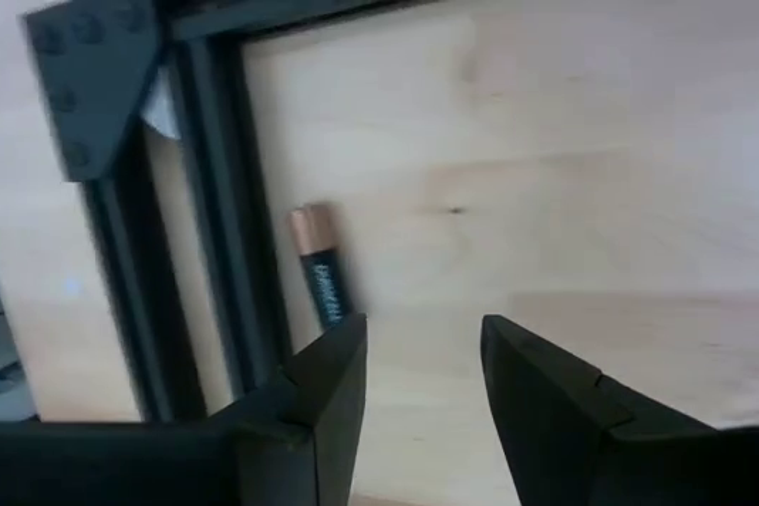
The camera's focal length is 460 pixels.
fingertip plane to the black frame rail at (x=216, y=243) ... 6.7 cm
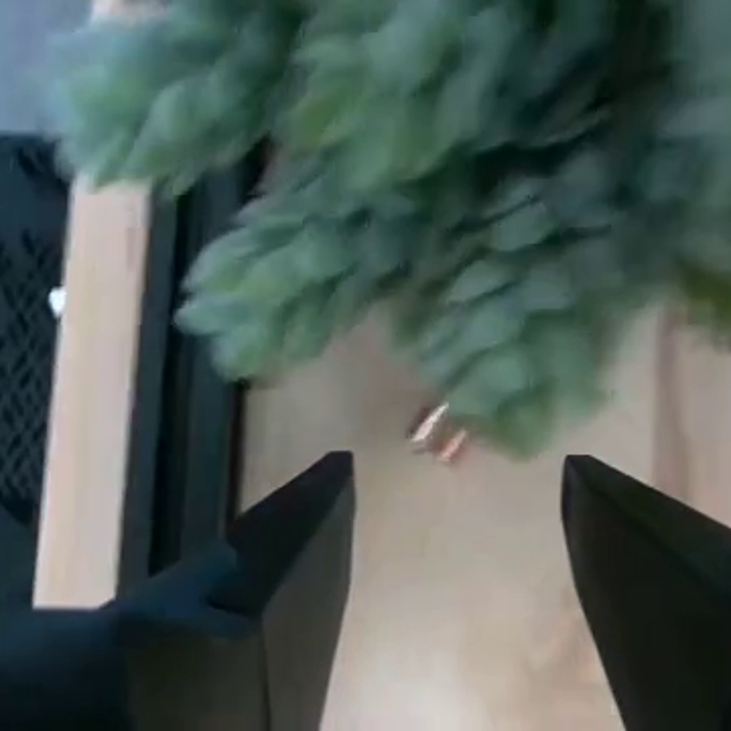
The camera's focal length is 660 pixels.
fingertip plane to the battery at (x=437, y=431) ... 4.0 cm
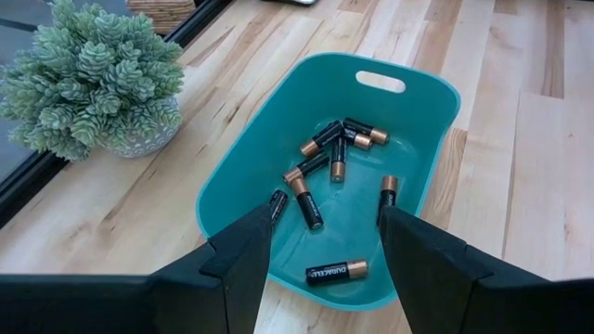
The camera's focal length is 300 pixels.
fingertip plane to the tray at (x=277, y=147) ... 17.8 cm
